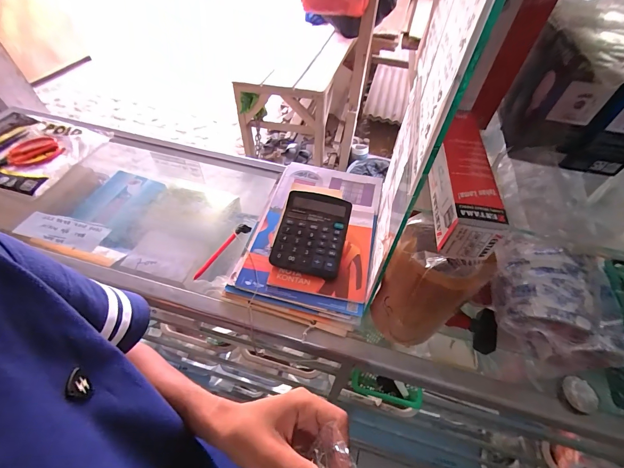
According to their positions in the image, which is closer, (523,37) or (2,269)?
(2,269)

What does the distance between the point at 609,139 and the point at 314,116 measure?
7.008ft

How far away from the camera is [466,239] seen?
0.238 metres

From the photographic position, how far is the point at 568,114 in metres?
0.295

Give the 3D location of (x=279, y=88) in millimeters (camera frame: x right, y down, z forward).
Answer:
(-207, -937, 1946)

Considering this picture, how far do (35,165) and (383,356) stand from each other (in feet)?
2.707

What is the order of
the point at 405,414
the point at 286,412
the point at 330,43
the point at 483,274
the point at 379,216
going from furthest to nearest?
the point at 330,43
the point at 405,414
the point at 379,216
the point at 483,274
the point at 286,412

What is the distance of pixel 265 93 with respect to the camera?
2.054 m

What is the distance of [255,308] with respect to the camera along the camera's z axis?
492mm

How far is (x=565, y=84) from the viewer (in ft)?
0.904

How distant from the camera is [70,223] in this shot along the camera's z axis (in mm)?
584

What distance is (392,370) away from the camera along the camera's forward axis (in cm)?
44.9

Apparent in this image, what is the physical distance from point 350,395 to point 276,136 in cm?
225.8

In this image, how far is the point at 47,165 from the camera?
0.669 m

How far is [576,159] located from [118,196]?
99.7cm

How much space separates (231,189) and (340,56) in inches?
84.20

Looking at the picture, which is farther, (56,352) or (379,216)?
(379,216)

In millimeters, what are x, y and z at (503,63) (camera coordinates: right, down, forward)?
(190, -169, 300)

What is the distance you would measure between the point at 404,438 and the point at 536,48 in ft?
3.755

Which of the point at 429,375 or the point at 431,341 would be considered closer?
the point at 429,375

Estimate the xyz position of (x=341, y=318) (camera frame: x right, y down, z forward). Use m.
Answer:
(0.046, 0.134, 0.476)

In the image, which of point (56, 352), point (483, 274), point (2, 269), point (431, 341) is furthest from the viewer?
point (431, 341)

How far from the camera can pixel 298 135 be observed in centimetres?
253.1
